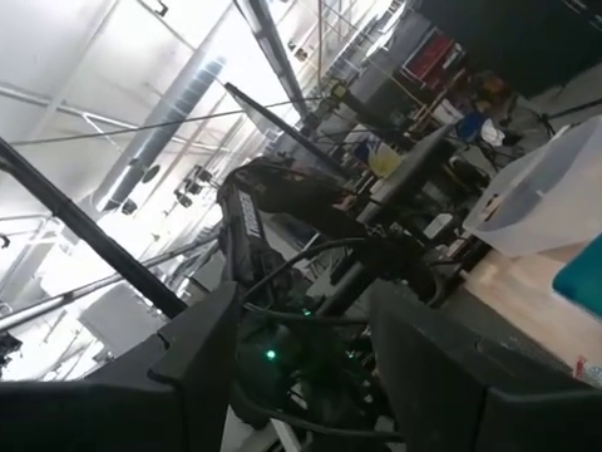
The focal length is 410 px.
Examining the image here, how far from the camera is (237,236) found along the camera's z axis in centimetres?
47.5

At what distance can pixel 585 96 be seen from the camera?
10.704ft

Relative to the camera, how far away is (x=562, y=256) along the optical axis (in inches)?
21.11

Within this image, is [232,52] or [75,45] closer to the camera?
[75,45]

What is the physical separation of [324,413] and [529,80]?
14.754 ft

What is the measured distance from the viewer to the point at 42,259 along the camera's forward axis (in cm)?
321.0

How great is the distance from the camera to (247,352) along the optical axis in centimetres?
34.2

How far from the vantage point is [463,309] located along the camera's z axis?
2.139ft

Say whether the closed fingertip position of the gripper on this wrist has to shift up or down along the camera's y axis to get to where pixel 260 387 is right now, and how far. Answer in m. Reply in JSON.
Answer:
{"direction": "down", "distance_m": 0.115}

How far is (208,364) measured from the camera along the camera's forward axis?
2.78 inches

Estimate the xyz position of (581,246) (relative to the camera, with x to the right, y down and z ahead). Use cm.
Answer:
(33.8, 2.5, 52.1)

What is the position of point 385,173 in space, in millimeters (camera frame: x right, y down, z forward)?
(291, -182, 1457)

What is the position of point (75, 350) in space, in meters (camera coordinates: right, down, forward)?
(-2.047, 1.135, 3.513)

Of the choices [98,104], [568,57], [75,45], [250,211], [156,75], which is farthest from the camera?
[568,57]

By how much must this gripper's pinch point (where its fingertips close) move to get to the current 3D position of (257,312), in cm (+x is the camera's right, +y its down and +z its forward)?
(-4.2, 6.1, 27.0)

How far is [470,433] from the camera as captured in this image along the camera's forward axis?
0.07 metres

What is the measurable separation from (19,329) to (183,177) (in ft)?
6.58

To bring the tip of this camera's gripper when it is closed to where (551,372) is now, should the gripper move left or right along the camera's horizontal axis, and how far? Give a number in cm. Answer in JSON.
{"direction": "right", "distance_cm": 3.8}

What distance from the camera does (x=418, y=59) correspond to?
14.277 feet

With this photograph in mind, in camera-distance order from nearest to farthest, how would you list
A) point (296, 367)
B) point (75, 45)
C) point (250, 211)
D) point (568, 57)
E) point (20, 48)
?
point (296, 367) < point (250, 211) < point (20, 48) < point (75, 45) < point (568, 57)

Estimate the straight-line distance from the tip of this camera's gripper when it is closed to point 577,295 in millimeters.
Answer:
373

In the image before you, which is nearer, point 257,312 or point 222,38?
point 257,312

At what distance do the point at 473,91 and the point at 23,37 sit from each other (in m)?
3.98

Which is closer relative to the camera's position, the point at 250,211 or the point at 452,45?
the point at 250,211

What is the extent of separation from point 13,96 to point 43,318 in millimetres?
2083

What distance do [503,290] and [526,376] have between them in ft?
1.94

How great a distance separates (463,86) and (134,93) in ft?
10.67
